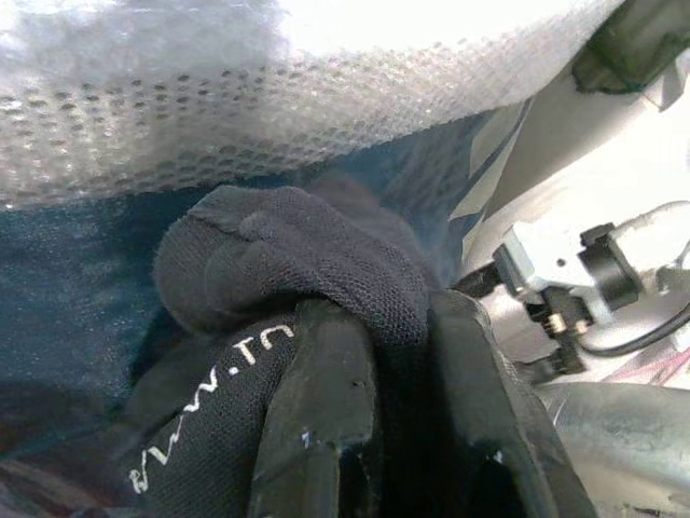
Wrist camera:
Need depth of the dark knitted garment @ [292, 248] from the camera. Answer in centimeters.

I'd say 9.0 cm.

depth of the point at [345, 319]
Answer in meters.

Around 0.076 m.

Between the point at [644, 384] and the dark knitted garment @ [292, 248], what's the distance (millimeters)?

Somewhere around 403 mm.

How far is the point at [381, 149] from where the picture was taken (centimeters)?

Somewhere near 26.5 cm.

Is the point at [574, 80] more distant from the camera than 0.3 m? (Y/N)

Y

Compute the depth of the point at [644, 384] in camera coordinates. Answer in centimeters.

Depth: 37.1 cm.

